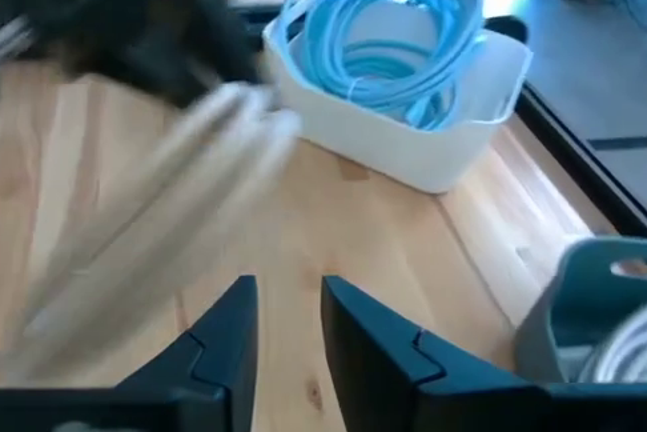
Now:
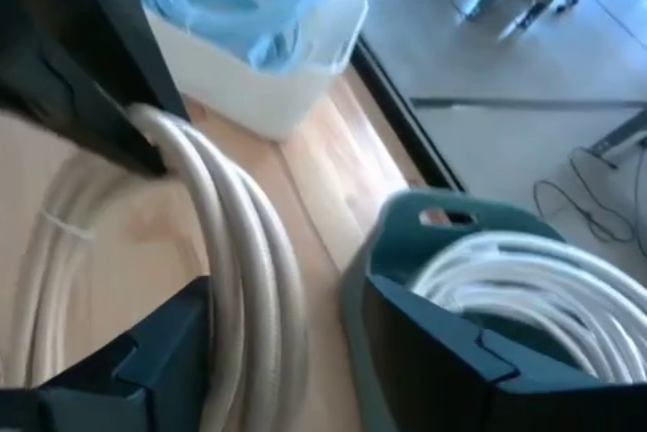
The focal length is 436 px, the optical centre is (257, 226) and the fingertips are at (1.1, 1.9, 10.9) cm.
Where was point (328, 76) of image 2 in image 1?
[490, 127]
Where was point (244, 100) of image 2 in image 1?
[403, 158]
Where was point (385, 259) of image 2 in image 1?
[569, 314]
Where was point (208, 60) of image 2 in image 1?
[366, 124]
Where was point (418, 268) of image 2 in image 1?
[613, 327]
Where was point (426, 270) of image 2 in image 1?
[624, 328]
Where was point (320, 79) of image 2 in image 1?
[481, 130]
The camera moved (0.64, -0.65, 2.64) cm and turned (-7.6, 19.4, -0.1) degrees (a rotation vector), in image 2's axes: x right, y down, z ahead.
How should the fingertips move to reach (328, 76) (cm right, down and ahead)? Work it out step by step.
Match in image 1: (490, 127)
Lens distortion: small
Corrected for the turn = (490, 127) rotated by (7.6, -19.4, 0.1) degrees = (329, 79)
Disparity in y = 79 − 76 = 3 px, too small to triangulate
Depth by eye ≈ 29.2 cm
Right of the camera = (x − centre x) × depth / focal length = (328 − 257) × 29.2 / 436 = 4.8 cm
Down from the camera = (y − centre y) × depth / focal length = (76 − 226) × 29.2 / 436 = -10.0 cm
Offset = (right, down, depth) − fingertips = (4.8, -10.0, 29.2) − (1.1, 1.9, 10.9) = (3.7, -11.9, 18.3) cm
Is that point where the fingertips would close? no
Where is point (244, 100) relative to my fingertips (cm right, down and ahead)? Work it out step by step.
Match in image 1: (403, 158)
Lens distortion: small
Corrected for the turn = (403, 158) rotated by (7.6, -19.4, 0.1) degrees = (252, 102)
Disparity in x = 252 − 244 = 8 px, too small to triangulate
Depth by eye ≈ 32.0 cm
Right of the camera = (x − centre x) × depth / focal length = (244 − 257) × 32.0 / 436 = -1.0 cm
Down from the camera = (y − centre y) × depth / focal length = (100 − 226) × 32.0 / 436 = -9.2 cm
Offset = (right, down, depth) − fingertips = (-1.0, -9.2, 32.0) − (1.1, 1.9, 10.9) = (-2.1, -11.1, 21.1) cm
Is that point where the fingertips would close? no
